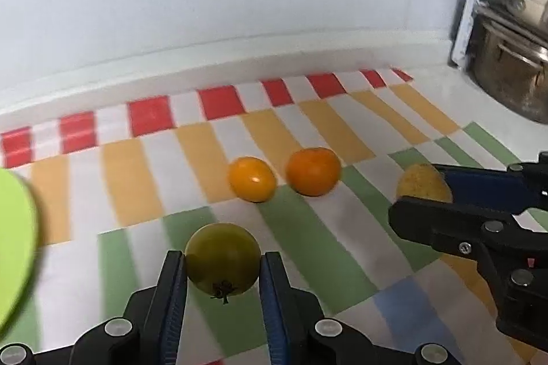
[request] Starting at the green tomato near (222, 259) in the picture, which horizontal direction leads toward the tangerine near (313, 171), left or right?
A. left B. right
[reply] B. right
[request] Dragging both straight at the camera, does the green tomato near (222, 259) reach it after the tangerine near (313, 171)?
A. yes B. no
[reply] B. no
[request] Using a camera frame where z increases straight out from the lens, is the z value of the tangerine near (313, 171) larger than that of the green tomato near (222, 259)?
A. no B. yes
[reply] B. yes
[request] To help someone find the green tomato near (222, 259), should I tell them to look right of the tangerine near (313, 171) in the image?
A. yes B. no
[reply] B. no
